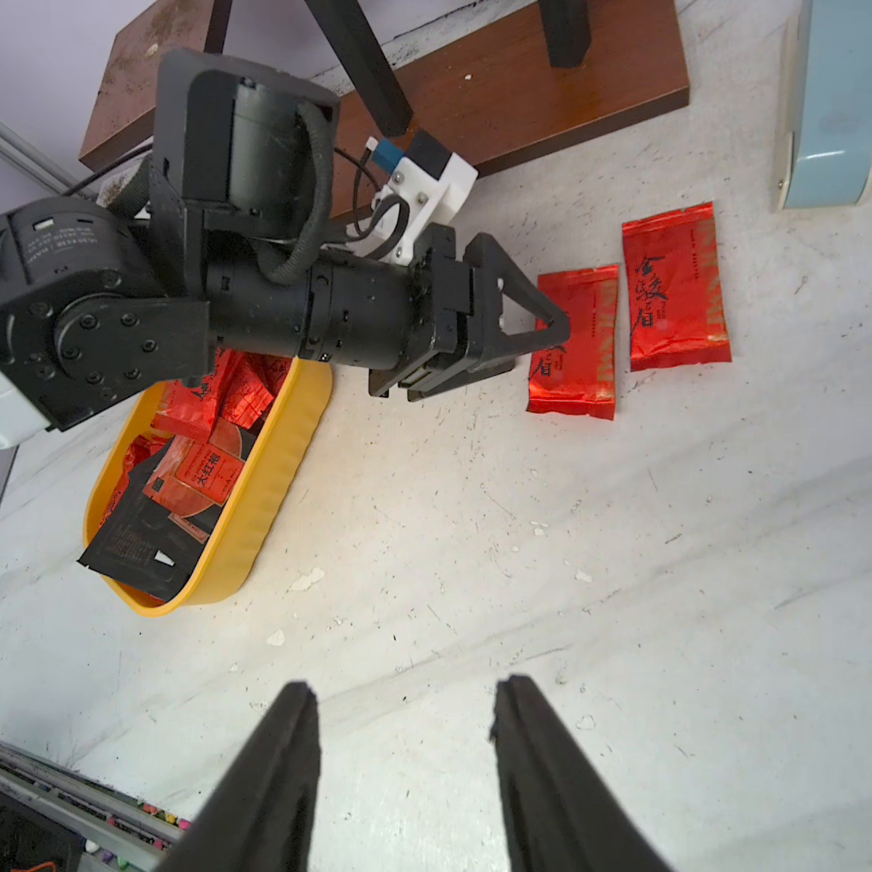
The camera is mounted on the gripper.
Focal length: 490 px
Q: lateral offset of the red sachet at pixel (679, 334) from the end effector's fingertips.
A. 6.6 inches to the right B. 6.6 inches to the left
A
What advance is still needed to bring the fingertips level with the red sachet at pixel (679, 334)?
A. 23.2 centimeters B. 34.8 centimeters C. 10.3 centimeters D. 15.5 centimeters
A
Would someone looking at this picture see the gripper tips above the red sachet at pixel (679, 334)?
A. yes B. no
B
